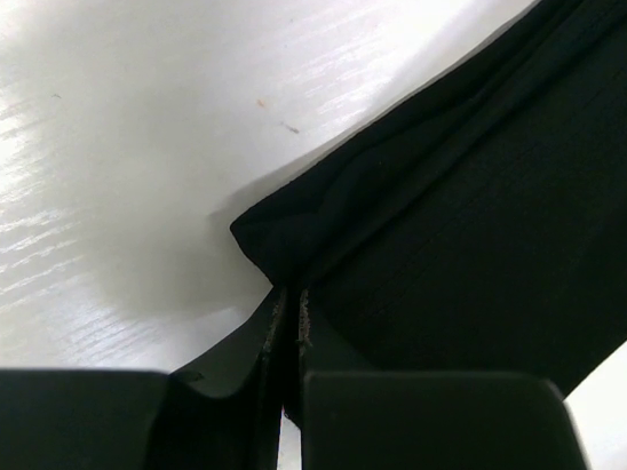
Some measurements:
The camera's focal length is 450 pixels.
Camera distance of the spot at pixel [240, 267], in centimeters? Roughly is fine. 14
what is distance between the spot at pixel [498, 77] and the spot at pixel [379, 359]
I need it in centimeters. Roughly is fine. 11
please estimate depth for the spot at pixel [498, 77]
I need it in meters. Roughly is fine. 0.15
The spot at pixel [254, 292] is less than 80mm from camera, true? no
